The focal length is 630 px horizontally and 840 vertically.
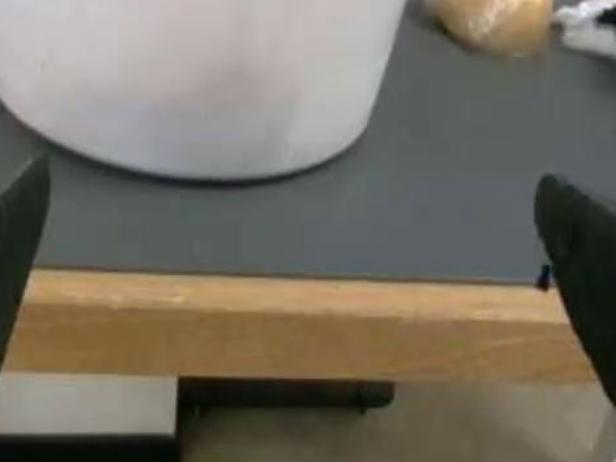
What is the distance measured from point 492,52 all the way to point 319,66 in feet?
0.73

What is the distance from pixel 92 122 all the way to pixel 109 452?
3.233 feet

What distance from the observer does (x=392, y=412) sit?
1.38m

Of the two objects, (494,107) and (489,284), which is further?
(494,107)

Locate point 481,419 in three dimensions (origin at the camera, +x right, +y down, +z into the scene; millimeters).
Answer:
(369, 303, 1413)

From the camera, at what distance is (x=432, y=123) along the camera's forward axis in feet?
1.14

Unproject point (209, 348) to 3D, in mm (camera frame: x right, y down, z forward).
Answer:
(-36, 32, 228)

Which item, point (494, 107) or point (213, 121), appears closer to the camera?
point (213, 121)

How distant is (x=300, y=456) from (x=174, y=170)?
1050 millimetres

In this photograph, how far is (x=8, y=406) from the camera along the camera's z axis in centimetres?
106.2

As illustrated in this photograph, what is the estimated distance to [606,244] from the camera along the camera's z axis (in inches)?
4.45

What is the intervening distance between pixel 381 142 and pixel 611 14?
9.92 inches

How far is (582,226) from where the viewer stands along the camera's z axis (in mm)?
119

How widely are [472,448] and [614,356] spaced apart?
131.2cm

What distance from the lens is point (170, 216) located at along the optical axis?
0.24m

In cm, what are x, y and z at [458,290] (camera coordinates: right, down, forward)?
(5.7, 1.7, 25.1)

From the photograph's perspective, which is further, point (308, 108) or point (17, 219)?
point (308, 108)

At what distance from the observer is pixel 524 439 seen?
140.1cm

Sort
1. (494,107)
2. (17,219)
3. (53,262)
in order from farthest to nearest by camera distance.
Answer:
1. (494,107)
2. (53,262)
3. (17,219)

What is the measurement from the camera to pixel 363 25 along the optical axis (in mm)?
264

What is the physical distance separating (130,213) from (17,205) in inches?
5.28

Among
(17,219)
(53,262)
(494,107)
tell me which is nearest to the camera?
(17,219)

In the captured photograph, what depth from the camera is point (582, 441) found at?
4.696 feet
